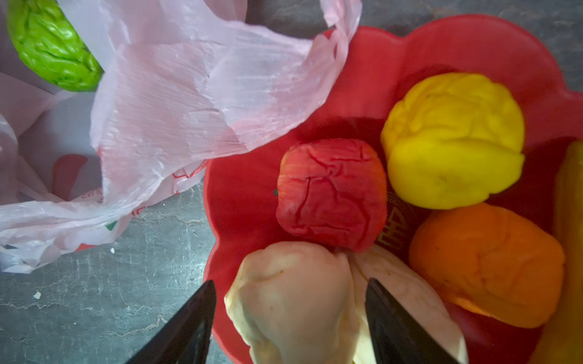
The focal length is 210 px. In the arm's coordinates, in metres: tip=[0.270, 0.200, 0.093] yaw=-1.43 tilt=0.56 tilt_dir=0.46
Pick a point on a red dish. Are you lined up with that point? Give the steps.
Red dish: pixel (473, 34)
Where the gripper would land: (290, 279)
Offset right in the image ≈ 0.103 m
Offset up in the image ≈ 0.127 m
Image right, in the arm's axes = (cos(yaw), sin(yaw)) = (cos(-1.43), sin(-1.43)) = (0.140, -0.990)
Image up, in the arm's axes = (-sin(yaw), cos(yaw)) = (0.990, 0.140)
Move = offset right · image right + offset up · image up = 0.103 · (0.140, -0.990) + 0.127 · (0.990, 0.140) = (0.140, -0.084) m
New position = tip + move = (0.270, 0.200) + (0.140, -0.084) = (0.410, 0.116) m
Length of the move = √(0.140² + (-0.084)²) = 0.163 m
Lined up (within 0.02 m)? 0.163 ≥ 0.02, so no
